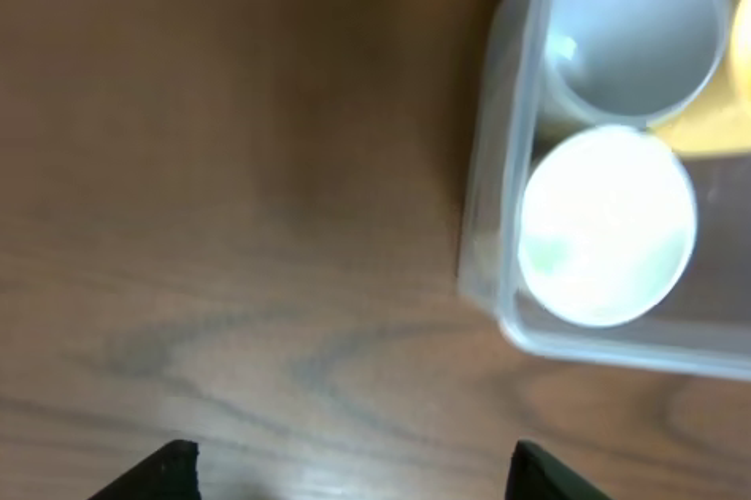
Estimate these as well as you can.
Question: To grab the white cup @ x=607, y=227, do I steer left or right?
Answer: Right

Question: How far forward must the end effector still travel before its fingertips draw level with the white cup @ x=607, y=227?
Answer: 4.8 inches

